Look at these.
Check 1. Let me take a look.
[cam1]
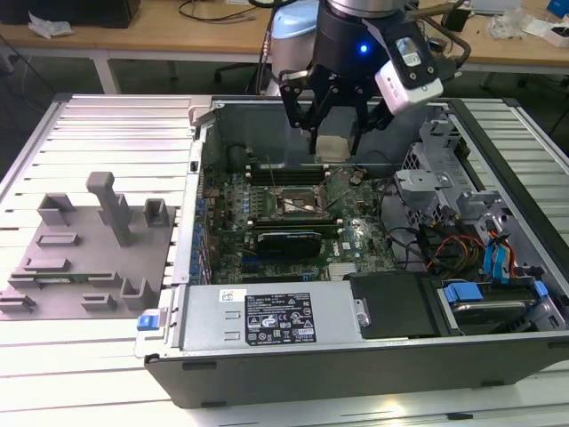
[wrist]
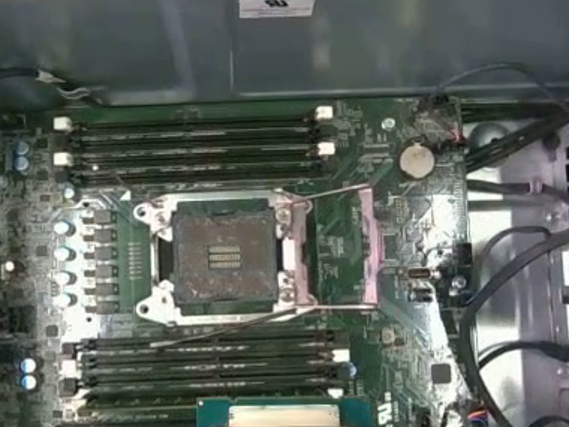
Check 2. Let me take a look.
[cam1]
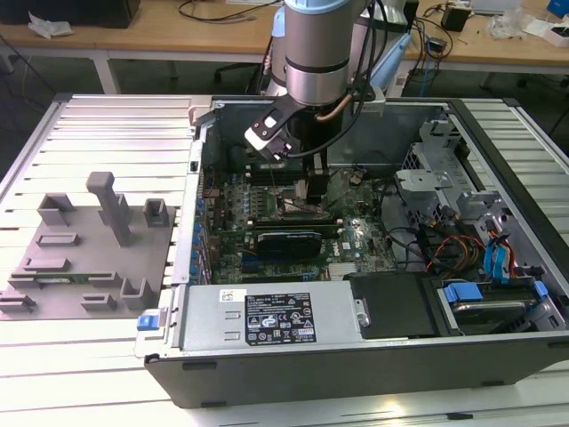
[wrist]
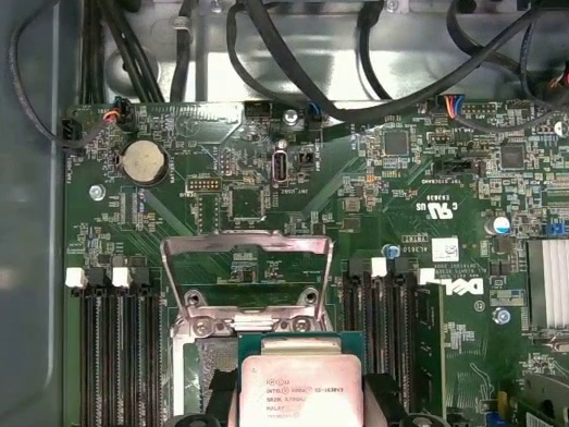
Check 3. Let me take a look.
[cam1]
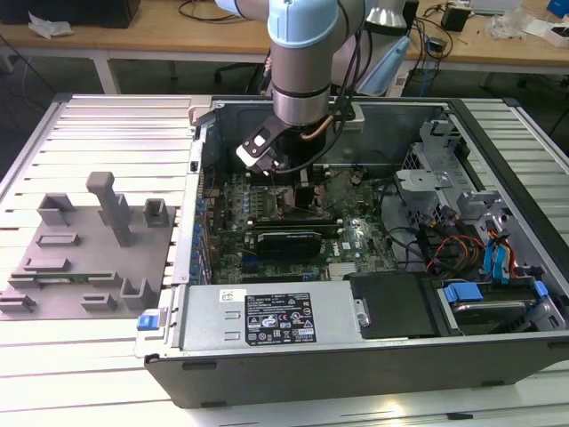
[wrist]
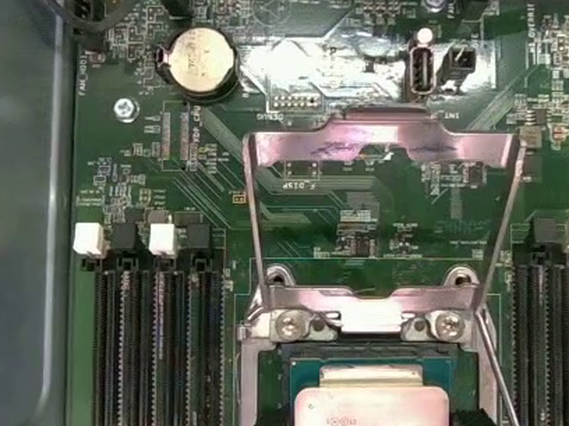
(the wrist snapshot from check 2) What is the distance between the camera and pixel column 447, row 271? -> Its depth is about 0.212 meters.
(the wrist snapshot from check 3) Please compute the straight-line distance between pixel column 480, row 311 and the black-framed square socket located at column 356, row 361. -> roughly 0.042 meters
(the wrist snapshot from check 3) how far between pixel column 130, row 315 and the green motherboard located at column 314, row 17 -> That's roughly 0.108 meters.
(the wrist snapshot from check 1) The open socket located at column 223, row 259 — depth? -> Maybe 0.339 meters.
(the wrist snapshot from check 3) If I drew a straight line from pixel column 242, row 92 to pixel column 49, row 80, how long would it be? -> Looks like 0.056 meters.
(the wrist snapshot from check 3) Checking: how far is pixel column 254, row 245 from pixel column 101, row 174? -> Around 0.053 meters.
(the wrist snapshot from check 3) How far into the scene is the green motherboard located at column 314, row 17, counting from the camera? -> 0.174 meters or so.
